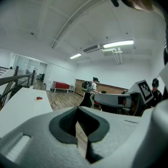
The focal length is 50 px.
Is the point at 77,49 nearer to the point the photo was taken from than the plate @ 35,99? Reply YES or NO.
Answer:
NO
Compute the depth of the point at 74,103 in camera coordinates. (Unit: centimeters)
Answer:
roughly 251.2 cm
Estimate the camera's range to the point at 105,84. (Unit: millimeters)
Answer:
roughly 3084 mm
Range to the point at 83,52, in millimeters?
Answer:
roughly 3283 mm
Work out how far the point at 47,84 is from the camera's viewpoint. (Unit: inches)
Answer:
roughly 120.3 in
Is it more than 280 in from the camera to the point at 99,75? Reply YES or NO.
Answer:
NO
